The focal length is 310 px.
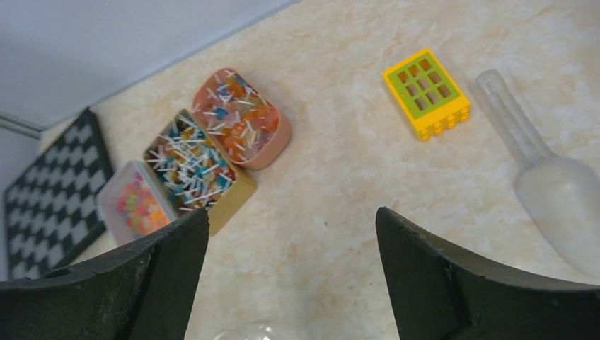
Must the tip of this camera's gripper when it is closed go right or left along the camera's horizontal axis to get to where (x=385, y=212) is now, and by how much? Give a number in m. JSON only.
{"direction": "right", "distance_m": 0.042}

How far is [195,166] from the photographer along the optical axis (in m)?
0.494

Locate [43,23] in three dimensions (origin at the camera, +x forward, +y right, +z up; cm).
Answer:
(55.3, -46.9, 27.2)

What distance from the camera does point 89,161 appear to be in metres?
0.629

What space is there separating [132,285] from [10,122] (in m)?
0.988

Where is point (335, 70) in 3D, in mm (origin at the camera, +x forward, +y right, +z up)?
(466, 54, 155)

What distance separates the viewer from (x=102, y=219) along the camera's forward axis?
1.828ft

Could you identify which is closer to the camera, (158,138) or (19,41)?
(158,138)

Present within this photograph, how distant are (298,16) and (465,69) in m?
0.296

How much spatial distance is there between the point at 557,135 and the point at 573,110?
0.107 feet

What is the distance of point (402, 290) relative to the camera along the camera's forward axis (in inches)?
4.34

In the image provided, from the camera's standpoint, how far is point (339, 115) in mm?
439

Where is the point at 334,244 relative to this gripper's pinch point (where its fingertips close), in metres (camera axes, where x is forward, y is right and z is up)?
(0.237, 0.047, -0.071)

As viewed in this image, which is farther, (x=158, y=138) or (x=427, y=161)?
(x=158, y=138)

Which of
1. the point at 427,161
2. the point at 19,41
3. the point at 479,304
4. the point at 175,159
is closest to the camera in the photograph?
the point at 479,304

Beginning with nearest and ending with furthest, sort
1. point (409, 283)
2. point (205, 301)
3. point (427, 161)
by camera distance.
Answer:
point (409, 283) → point (427, 161) → point (205, 301)

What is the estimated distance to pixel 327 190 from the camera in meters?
0.413

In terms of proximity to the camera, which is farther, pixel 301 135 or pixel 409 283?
pixel 301 135

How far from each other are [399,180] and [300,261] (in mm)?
162

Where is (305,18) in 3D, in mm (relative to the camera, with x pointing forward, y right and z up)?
(525, 9, 264)

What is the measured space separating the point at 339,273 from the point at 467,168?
0.194m

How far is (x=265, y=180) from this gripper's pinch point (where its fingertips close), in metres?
0.313

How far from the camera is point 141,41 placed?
613 millimetres

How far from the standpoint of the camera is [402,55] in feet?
1.398

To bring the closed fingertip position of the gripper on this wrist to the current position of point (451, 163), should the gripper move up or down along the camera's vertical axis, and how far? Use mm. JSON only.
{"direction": "up", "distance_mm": 31}

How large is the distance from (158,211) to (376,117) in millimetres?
381

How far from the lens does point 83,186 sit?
610 mm
